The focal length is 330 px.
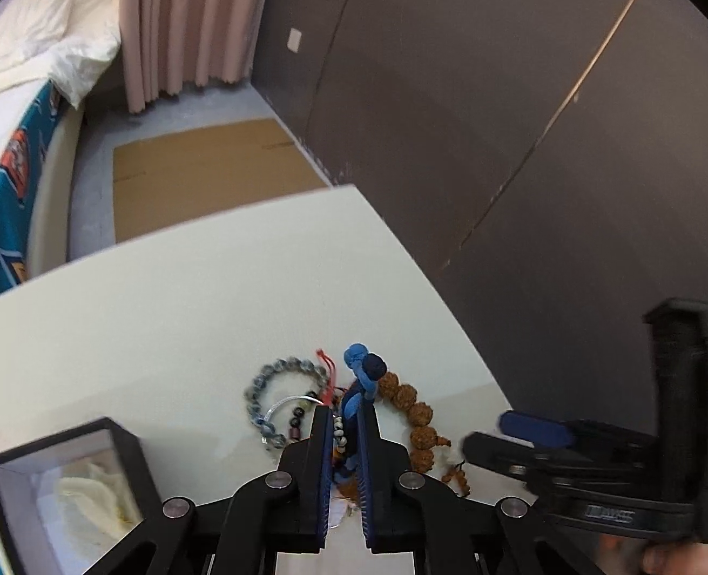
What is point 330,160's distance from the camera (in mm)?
1066

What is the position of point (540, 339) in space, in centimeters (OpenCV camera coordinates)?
(37.5, 9.3, 58.6)

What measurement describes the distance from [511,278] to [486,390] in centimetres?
42.7

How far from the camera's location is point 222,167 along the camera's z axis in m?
1.01

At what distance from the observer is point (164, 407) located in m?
0.18

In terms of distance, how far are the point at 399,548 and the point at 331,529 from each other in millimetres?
146

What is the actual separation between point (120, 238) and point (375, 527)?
96.7 cm

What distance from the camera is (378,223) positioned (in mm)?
339

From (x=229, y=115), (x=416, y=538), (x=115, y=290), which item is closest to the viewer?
(x=416, y=538)

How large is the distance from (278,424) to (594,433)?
0.709ft

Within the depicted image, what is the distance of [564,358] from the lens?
1.780ft

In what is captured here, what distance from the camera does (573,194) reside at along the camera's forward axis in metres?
0.46

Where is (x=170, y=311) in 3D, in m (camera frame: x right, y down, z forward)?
(-0.138, 0.015, 0.224)

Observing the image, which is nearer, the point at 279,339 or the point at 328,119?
the point at 279,339

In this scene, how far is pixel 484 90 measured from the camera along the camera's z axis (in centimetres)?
54.0

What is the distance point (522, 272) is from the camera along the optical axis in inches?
23.38

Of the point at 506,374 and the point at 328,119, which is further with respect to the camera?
the point at 328,119

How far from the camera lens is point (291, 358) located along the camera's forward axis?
228 millimetres

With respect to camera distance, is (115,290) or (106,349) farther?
(115,290)

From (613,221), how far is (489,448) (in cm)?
47.8

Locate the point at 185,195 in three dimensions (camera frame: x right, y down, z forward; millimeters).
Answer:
(-506, -294, 895)

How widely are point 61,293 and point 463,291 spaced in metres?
0.73

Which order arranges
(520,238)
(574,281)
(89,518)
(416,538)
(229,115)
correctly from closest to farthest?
(416,538)
(89,518)
(574,281)
(520,238)
(229,115)
